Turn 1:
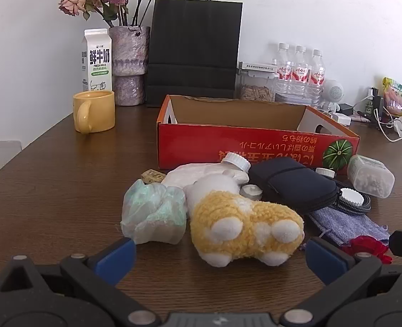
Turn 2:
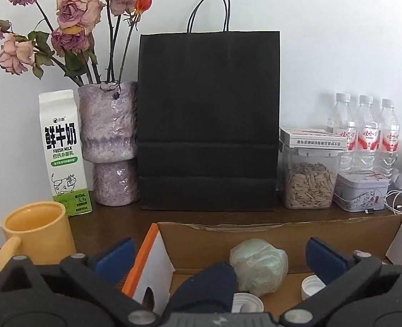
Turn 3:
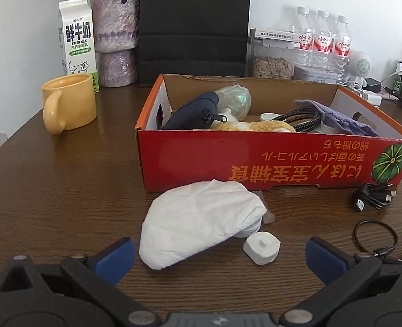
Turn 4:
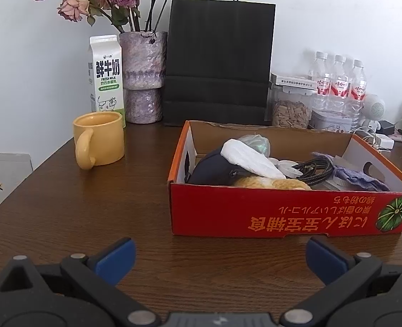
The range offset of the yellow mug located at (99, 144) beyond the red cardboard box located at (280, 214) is 16.3 cm.
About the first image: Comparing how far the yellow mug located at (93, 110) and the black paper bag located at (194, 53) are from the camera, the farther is the black paper bag.
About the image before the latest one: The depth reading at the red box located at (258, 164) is 25.9 cm.
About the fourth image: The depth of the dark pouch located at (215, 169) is 31.6 cm.
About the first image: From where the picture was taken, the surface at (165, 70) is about 74.1 cm away.
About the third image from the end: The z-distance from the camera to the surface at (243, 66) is 43.9 cm.
